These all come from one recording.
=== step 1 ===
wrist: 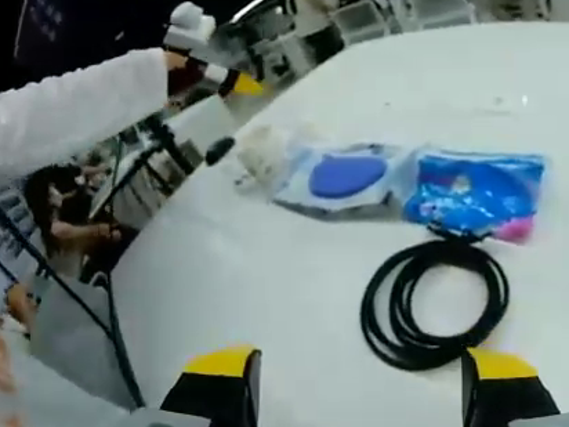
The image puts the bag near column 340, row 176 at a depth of 36 cm.
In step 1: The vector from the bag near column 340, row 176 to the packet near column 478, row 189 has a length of 18 cm.
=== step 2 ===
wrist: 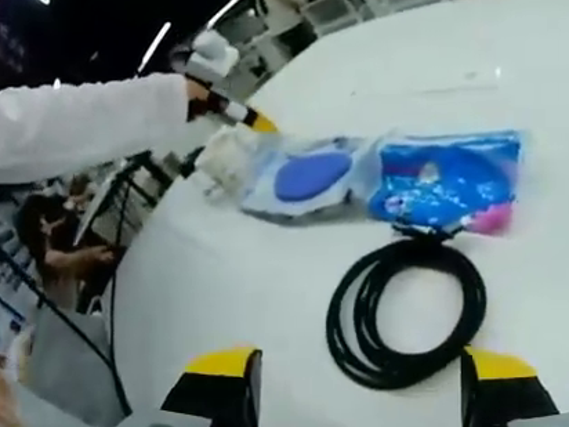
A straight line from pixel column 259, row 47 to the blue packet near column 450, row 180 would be 443 cm long.
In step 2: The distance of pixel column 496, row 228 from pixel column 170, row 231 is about 55 cm.
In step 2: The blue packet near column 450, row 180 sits 21 cm from the camera.
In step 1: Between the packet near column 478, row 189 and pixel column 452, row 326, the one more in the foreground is pixel column 452, row 326.
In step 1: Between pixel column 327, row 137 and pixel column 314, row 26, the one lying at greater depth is pixel column 314, row 26.
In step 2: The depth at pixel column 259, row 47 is 387 cm.
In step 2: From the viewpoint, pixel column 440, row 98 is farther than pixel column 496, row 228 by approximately 14 cm.
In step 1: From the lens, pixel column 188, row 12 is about 34 cm away.
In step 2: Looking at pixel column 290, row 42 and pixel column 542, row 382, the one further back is pixel column 290, row 42.
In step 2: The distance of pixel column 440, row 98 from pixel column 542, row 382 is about 33 cm.
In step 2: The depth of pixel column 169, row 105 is 38 cm.
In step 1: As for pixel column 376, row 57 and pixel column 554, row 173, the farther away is pixel column 376, row 57.
